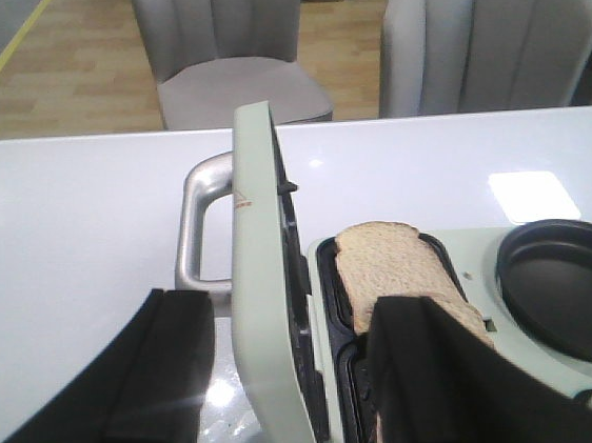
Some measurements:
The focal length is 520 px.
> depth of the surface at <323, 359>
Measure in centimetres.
about 45.0 cm
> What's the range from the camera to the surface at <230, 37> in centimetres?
about 158.1 cm
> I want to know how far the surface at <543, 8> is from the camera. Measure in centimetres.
about 115.7 cm
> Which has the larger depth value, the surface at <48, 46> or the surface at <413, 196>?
the surface at <48, 46>
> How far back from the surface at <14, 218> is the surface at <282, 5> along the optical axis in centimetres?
about 82.0 cm
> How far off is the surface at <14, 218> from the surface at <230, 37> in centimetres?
about 109.0 cm
